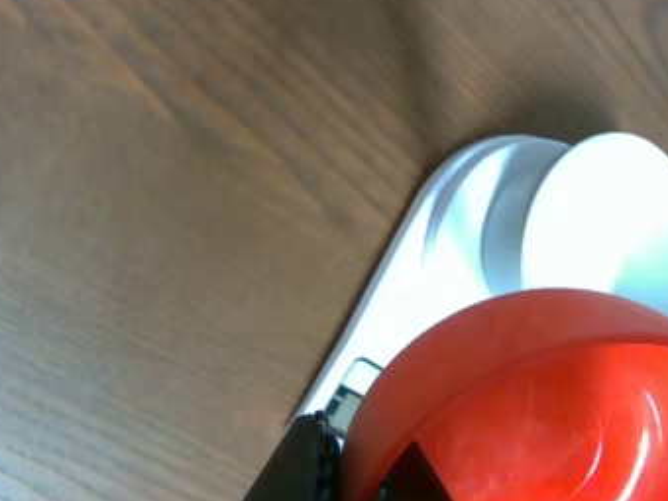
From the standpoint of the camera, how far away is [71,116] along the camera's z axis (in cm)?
28.0

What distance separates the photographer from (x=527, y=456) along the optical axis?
10.7 centimetres

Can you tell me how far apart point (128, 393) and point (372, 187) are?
15.9cm

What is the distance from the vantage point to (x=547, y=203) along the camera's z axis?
288 mm

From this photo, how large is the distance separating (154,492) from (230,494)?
38mm

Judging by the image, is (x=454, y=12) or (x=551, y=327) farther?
(x=454, y=12)

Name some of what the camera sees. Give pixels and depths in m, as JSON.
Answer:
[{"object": "scoop", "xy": [604, 448], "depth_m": 0.108}]

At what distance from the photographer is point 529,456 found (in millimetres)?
107

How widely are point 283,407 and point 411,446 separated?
25.7 centimetres

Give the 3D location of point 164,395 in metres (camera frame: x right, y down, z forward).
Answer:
(-0.080, 0.068, 0.305)

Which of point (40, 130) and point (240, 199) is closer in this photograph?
point (40, 130)

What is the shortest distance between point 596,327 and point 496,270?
24.0cm

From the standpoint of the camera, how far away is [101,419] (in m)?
0.294

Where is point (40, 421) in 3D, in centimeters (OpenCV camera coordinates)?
(-12.8, 7.5, 28.4)

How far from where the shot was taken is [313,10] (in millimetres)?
323

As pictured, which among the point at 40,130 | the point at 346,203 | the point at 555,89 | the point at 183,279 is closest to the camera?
the point at 40,130

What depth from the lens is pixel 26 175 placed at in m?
0.275

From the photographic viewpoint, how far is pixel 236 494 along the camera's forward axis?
0.323 m
